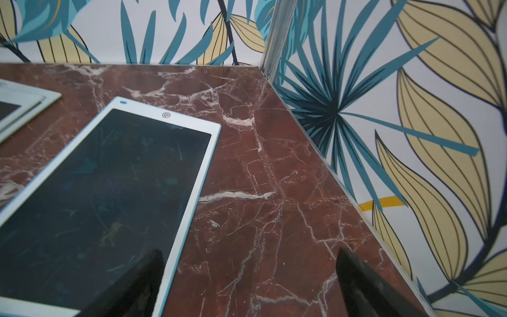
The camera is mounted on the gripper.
Query: How far is the tablet near (108,204) from the end effector fingertips?
Result: 20.7cm.
